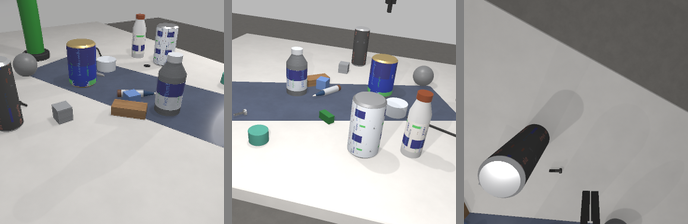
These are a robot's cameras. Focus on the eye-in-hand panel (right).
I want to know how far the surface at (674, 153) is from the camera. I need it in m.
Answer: About 0.312 m
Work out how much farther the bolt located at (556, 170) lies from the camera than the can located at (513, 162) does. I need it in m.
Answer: About 0.138 m
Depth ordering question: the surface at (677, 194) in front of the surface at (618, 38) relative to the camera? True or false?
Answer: True
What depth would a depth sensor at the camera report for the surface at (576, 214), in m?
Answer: About 0.353 m
